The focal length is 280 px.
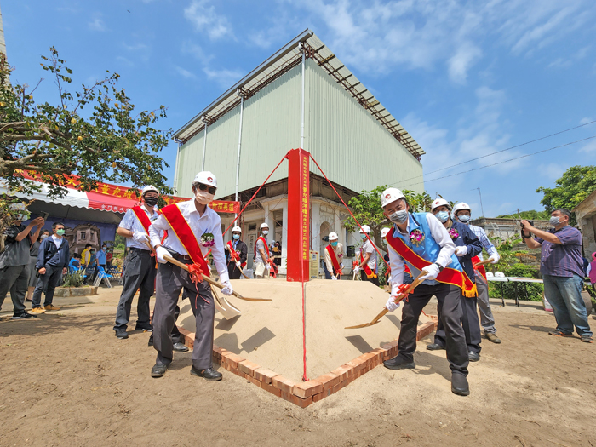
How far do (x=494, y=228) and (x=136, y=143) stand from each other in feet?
95.0

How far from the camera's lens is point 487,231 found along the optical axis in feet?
80.6

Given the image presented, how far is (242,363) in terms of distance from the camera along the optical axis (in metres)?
2.58

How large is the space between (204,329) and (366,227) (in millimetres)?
6226

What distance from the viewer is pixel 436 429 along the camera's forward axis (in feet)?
6.03

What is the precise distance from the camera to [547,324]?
521 centimetres

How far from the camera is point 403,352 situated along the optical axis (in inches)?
116

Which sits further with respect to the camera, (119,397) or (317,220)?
(317,220)

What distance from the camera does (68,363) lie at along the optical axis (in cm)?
284

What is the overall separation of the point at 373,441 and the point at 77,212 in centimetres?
1367

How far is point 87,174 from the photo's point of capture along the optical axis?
432 centimetres

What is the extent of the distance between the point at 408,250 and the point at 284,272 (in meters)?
10.4

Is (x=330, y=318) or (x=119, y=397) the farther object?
(x=330, y=318)

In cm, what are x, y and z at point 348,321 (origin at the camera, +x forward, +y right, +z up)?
(336, 61, -118)

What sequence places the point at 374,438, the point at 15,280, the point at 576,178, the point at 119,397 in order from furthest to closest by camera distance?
the point at 576,178 → the point at 15,280 → the point at 119,397 → the point at 374,438

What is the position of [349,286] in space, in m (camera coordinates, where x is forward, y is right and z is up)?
(4.20, 0.77, -0.95)

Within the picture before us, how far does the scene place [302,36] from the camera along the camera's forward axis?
12375mm

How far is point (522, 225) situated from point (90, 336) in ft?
21.0

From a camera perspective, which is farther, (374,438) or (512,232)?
(512,232)

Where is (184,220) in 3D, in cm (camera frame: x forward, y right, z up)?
(282, -115, 3)

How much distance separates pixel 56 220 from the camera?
11.2 meters

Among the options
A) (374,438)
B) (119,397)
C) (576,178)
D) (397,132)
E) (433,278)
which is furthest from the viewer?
(576,178)

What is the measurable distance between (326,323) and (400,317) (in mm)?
1692
